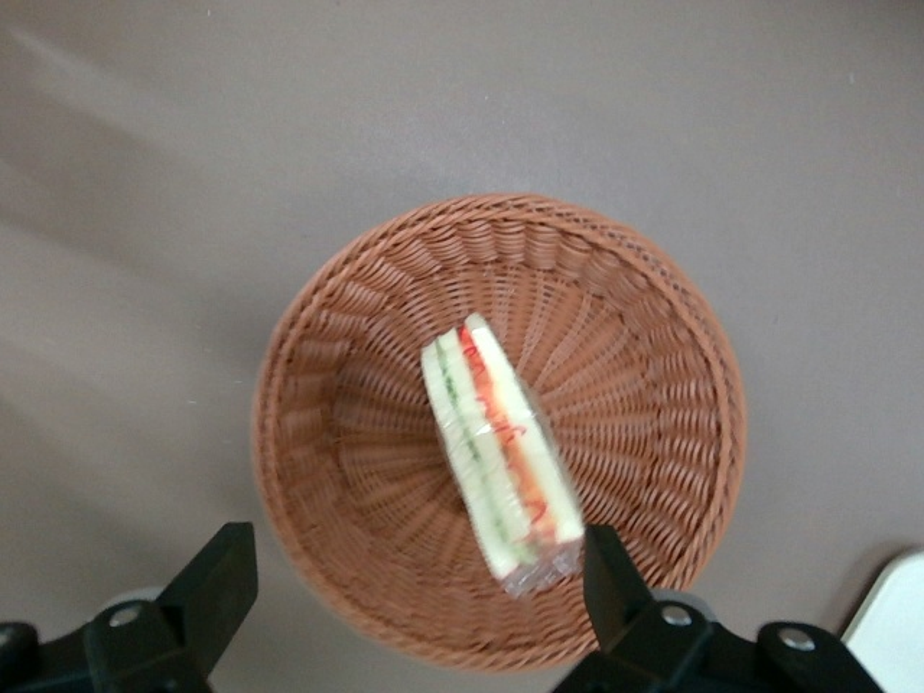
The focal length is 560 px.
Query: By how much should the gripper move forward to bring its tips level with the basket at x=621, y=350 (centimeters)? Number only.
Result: 20.7
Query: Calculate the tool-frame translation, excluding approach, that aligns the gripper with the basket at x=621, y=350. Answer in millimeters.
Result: right by 115, up by 21
